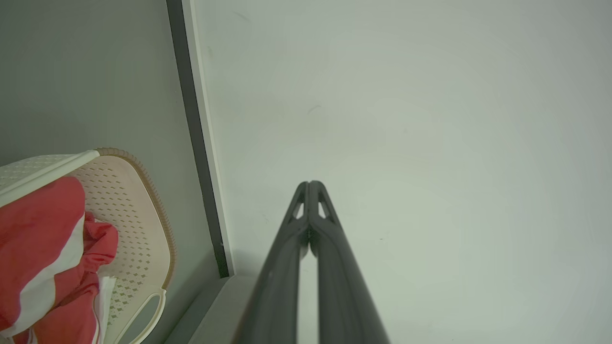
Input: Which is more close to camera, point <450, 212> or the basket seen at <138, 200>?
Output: The basket seen at <138, 200> is closest.
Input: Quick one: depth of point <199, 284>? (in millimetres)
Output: Maybe 713 millimeters.
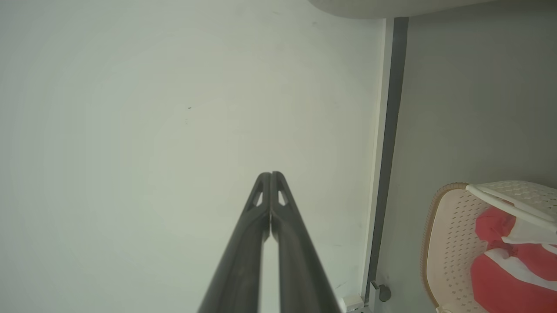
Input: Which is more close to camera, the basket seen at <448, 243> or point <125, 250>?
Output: The basket seen at <448, 243> is closest.
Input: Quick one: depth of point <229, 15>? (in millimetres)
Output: Maybe 463 millimeters.
